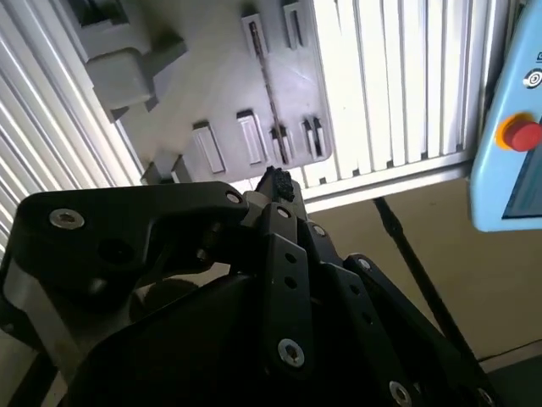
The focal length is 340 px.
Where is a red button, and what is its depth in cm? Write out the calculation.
Location: (523, 133)
Edges: (522, 119), (522, 151)
Apparent size = 151 - 119 = 32 px
True size ≈ 2.9 cm
Distance = focal length · true size / apparent size = 340 · 2.9 / 32 = 30.8 cm
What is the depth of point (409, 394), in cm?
6.5
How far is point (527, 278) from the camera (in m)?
1.586
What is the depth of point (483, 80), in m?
0.338
